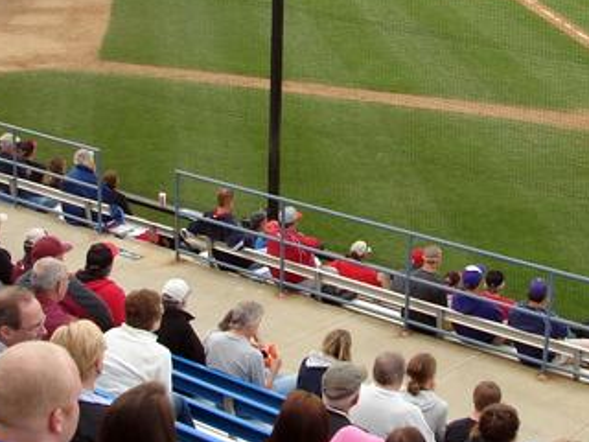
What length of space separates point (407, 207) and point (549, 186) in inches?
95.7

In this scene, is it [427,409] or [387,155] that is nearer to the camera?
[427,409]

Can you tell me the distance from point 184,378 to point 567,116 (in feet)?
51.6

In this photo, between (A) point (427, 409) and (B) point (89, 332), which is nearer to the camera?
(B) point (89, 332)

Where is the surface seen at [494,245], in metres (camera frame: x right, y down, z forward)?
(2.43, 0.30, 15.80)

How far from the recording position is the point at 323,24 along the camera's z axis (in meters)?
28.5

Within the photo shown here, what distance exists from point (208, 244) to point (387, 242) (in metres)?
4.14

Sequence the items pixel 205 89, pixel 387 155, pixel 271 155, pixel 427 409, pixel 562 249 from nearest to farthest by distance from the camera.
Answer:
pixel 427 409 < pixel 271 155 < pixel 562 249 < pixel 387 155 < pixel 205 89

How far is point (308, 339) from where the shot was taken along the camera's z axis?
1069 centimetres

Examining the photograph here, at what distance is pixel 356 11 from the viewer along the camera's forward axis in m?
29.7

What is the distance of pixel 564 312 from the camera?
553 inches

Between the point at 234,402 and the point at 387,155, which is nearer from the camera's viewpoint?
the point at 234,402

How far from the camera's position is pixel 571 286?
14.8m

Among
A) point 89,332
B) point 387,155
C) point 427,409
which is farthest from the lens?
point 387,155

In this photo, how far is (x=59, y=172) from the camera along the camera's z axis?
14.4 m

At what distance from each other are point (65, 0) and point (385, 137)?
13782 mm

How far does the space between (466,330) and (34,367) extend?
314 inches

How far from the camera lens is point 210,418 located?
670 cm

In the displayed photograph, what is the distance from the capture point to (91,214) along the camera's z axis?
13438 millimetres

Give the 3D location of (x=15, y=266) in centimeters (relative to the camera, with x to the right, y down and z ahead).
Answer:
(-210, 34, 993)

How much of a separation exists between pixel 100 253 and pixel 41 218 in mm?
5026

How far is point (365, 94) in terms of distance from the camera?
75.6ft

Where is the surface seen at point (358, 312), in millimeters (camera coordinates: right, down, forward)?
(554, 794, 11381)
